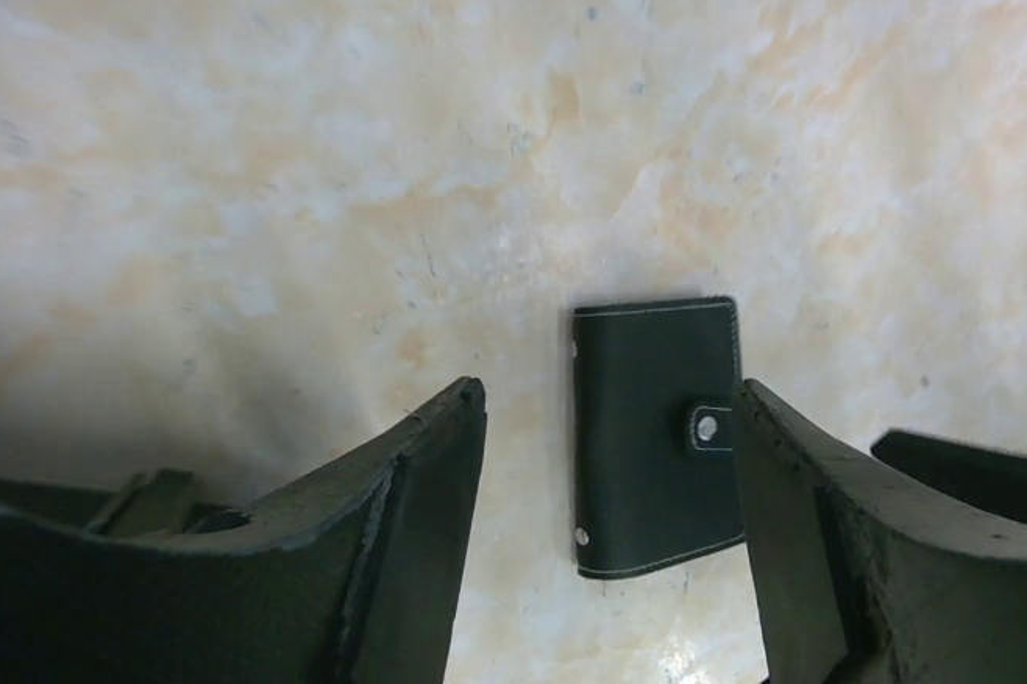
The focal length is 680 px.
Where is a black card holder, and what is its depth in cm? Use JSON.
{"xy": [656, 375], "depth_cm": 26.7}
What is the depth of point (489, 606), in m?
0.257
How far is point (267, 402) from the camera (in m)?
0.223
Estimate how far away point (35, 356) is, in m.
0.196
